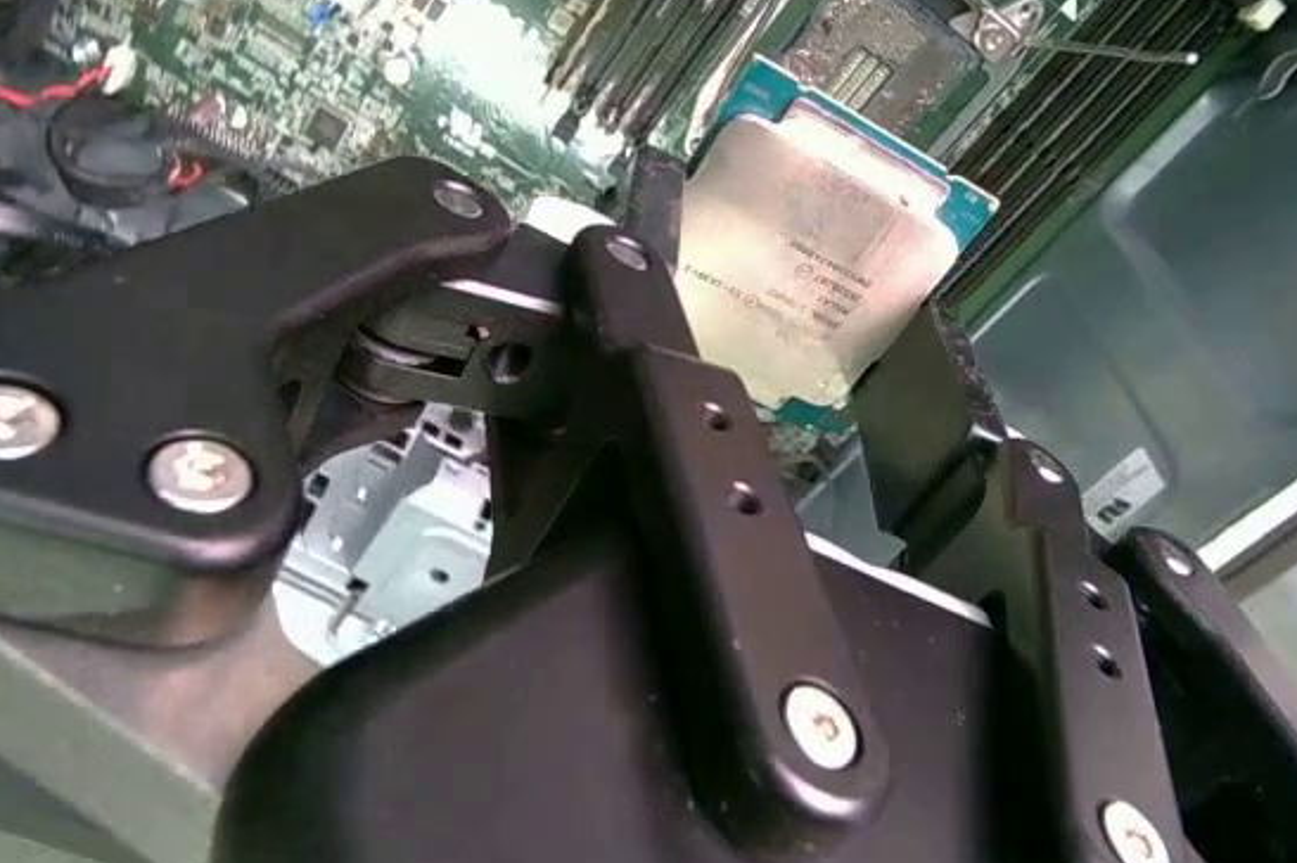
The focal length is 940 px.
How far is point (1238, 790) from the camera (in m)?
0.092
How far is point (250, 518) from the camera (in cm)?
6.1
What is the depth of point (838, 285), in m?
0.148
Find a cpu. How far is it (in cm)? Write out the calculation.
Location: (819, 250)
Endpoints: (684, 180), (908, 319)
Size in the image = √((908 - 684)² + (319 - 180)²) = 264 px
Real size ≈ 4.3 cm
Depth = focal length · real size / size in the image = 940 · 4.3 / 264 = 15.3 cm
